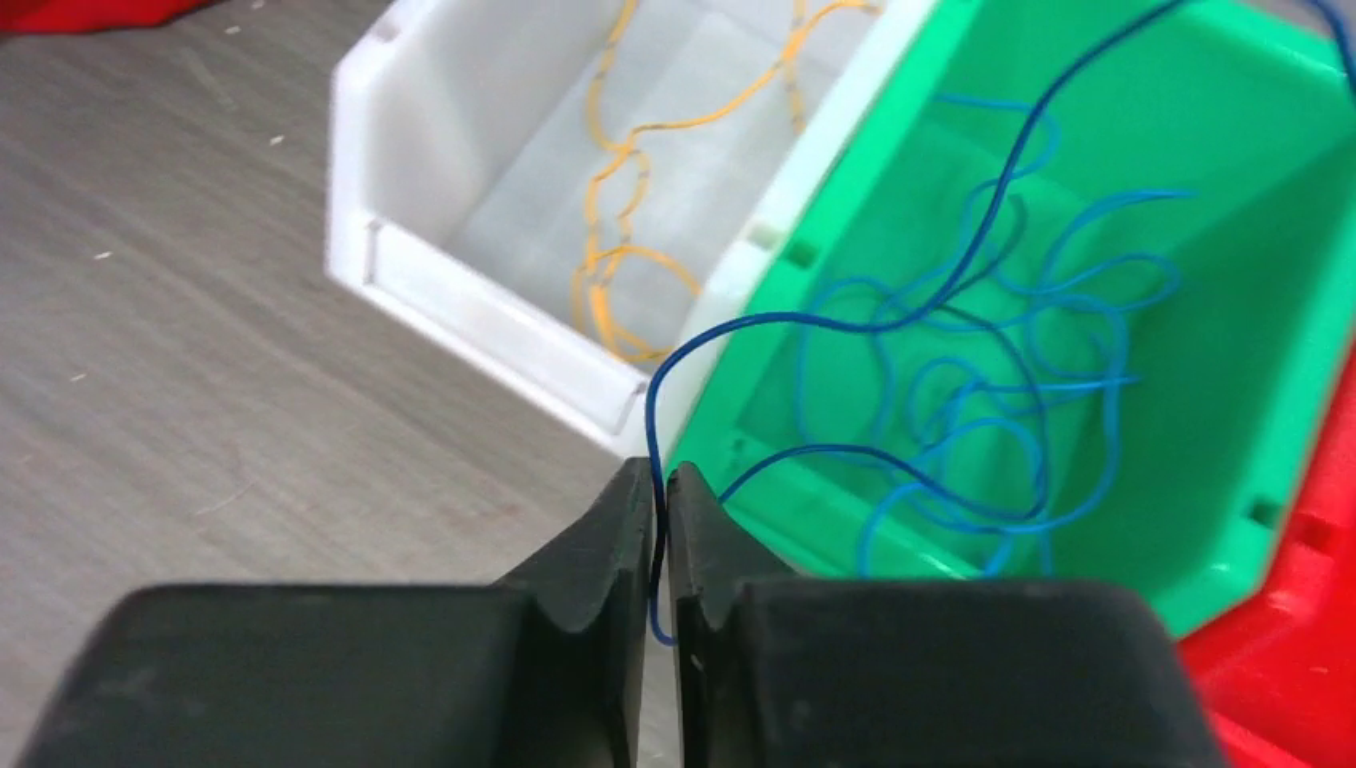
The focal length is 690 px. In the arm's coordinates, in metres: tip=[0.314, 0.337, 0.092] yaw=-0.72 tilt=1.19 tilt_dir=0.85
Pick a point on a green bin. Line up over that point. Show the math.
Green bin: pixel (1208, 111)
Where the gripper would land: (660, 522)
Offset right in the picture: about 0.156 m
Offset up in the picture: about 0.106 m
Picture right, in the arm's axes = (cos(yaw), sin(yaw)) = (cos(-0.72), sin(-0.72)) = (0.752, -0.659)
Picture up, in the arm's axes = (-sin(yaw), cos(yaw)) = (0.659, 0.752)
Move = offset right * picture right + offset up * picture up = 0.156 * (0.752, -0.659) + 0.106 * (0.659, 0.752) = (0.187, -0.023) m
New position = tip + move = (0.314, 0.337) + (0.187, -0.023) = (0.501, 0.314) m
Distance to move = sqrt(0.187^2 + (-0.023)^2) = 0.188 m
Lined up before the move (within 0.02 m)? 0.188 >= 0.02, so no
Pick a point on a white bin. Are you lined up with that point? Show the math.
White bin: pixel (467, 159)
Where the gripper would land: (660, 522)
Offset right in the picture: about -0.063 m
Offset up in the picture: about 0.115 m
Picture right, in the arm's axes = (cos(yaw), sin(yaw)) = (cos(-0.72), sin(-0.72)) = (0.752, -0.659)
Picture up, in the arm's axes = (-sin(yaw), cos(yaw)) = (0.659, 0.752)
Move = offset right * picture right + offset up * picture up = -0.063 * (0.752, -0.659) + 0.115 * (0.659, 0.752) = (0.028, 0.128) m
New position = tip + move = (0.314, 0.337) + (0.028, 0.128) = (0.342, 0.465) m
Distance to move = sqrt(0.028^2 + 0.128^2) = 0.131 m
Lined up (within 0.02 m)? 0.131 >= 0.02, so no
